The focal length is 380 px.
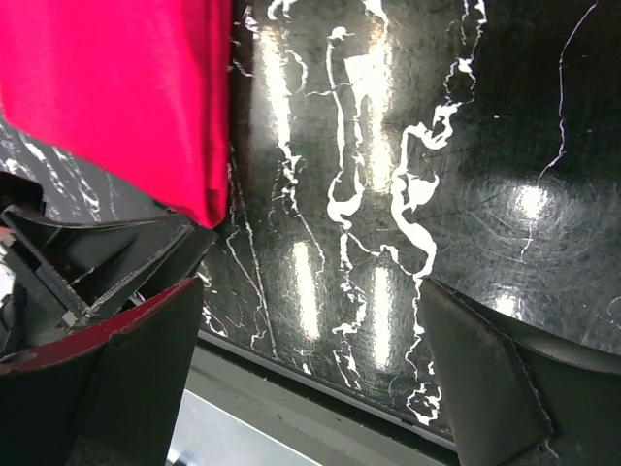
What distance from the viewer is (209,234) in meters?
0.29

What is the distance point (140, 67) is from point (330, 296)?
0.595 feet

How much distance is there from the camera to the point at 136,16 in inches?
7.23

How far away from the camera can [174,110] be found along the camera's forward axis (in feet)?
0.67

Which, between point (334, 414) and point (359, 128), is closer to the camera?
point (359, 128)

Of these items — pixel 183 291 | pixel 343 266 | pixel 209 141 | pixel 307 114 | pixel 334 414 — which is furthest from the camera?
pixel 334 414

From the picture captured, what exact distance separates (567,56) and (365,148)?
0.09 metres

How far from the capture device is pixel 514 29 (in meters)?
0.14

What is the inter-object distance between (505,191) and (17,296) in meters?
0.30

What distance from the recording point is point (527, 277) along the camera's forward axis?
0.605 ft

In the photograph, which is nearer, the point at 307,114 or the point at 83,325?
the point at 307,114

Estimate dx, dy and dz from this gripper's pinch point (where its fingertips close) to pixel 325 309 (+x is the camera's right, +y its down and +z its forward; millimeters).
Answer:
(10, 33, 130)

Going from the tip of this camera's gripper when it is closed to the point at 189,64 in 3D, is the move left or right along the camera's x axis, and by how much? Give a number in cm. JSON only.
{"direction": "left", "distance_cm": 5.9}

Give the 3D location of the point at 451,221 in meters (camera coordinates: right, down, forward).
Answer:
(0.069, -0.008, 0.189)

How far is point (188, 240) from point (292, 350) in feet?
0.43

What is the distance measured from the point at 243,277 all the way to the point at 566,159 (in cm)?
23.5

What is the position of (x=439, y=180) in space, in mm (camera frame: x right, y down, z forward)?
(59, -27, 181)

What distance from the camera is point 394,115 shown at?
175mm

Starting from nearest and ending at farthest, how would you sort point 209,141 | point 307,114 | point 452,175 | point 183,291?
point 183,291
point 452,175
point 307,114
point 209,141

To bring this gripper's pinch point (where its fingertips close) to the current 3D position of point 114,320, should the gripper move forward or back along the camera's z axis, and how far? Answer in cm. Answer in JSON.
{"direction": "back", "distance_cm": 4.9}

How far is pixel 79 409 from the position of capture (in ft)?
0.24

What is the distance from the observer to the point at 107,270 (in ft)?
0.80

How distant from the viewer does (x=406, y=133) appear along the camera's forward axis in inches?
6.97

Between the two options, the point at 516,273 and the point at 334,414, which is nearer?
the point at 516,273

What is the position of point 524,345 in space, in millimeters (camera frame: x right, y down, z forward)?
(46, 24, 82)

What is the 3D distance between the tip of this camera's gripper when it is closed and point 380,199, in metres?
0.08
